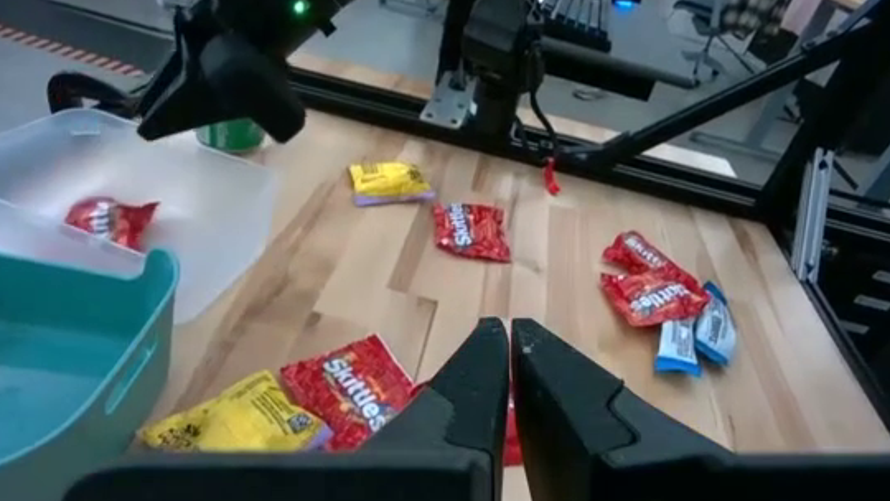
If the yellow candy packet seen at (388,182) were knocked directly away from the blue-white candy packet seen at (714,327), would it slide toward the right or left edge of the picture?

left

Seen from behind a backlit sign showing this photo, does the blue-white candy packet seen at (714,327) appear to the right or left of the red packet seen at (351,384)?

left

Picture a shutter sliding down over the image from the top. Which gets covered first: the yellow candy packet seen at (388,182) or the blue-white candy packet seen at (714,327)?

the yellow candy packet

